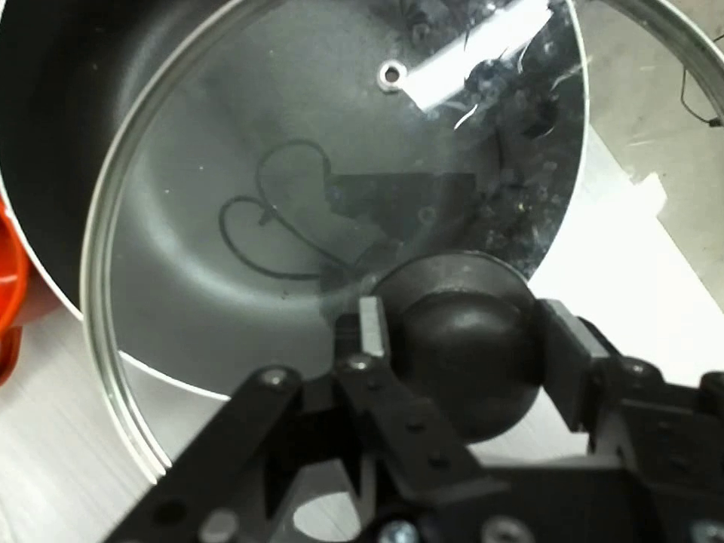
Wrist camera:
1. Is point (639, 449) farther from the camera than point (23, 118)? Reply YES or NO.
NO
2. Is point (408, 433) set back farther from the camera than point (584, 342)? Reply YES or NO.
NO
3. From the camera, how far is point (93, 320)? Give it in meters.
0.195 m
